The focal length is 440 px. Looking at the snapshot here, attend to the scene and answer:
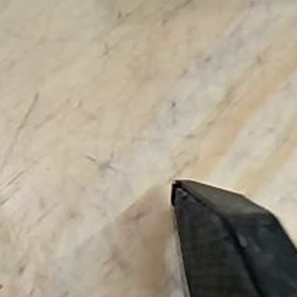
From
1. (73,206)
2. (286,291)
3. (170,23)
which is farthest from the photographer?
(170,23)

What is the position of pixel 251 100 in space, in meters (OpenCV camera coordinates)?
(0.027, -0.012, 0.122)

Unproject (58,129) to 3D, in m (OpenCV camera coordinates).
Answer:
(-0.023, -0.005, 0.110)

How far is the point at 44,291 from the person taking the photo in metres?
0.091

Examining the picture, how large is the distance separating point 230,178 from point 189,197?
0.90 inches

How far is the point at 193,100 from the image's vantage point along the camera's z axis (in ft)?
0.393

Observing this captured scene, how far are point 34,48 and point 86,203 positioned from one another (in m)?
0.049

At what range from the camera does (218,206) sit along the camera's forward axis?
8.1cm

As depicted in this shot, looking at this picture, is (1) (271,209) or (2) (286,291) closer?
(2) (286,291)

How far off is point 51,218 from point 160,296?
3.0 cm

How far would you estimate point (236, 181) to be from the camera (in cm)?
11.1

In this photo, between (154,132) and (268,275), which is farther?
(154,132)

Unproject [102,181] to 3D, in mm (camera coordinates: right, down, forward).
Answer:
(-11, 8, 106)

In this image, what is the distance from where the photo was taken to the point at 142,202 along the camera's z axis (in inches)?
4.13

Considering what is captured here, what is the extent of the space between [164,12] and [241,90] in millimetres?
34

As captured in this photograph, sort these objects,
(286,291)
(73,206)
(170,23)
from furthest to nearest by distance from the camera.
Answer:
(170,23), (73,206), (286,291)

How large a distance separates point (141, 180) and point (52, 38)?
5.0cm

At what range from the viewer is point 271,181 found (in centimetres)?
11.2

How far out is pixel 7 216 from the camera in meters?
0.098

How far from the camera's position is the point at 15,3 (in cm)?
12.9

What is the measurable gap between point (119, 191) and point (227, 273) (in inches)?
1.58

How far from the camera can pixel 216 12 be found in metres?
0.138
